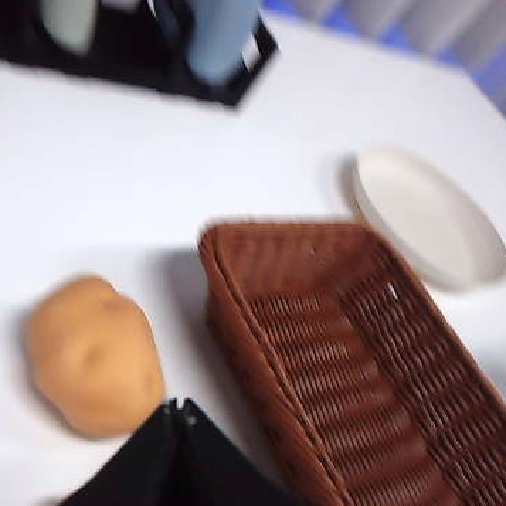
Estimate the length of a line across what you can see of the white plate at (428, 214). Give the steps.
True size ≈ 19.5 cm
Edge pixels: (357, 152), (492, 284)
Apparent size = √((492 − 357)² + (284 − 152)²) = 189 px
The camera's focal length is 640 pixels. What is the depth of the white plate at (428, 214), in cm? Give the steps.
Distance from the camera = focal length × true size / apparent size = 640 × 19.5 / 189 = 66.0 cm
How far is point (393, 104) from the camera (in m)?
0.893
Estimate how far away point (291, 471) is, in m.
0.369
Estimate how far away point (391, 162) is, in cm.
73.7
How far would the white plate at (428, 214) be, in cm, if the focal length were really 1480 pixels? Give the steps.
Distance from the camera = focal length × true size / apparent size = 1480 × 19.5 / 189 = 152.7 cm
